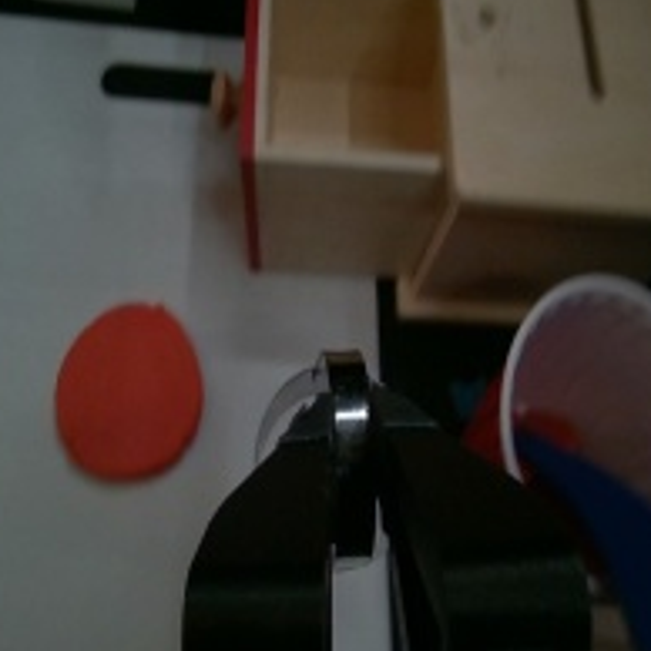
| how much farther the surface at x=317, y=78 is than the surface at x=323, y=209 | 93 mm |
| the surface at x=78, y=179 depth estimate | 333 mm |
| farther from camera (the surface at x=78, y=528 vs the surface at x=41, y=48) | the surface at x=41, y=48 |
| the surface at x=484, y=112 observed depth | 243 mm |
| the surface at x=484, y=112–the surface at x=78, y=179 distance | 246 mm |
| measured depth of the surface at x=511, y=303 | 325 mm |
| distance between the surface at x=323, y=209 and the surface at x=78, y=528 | 179 mm |
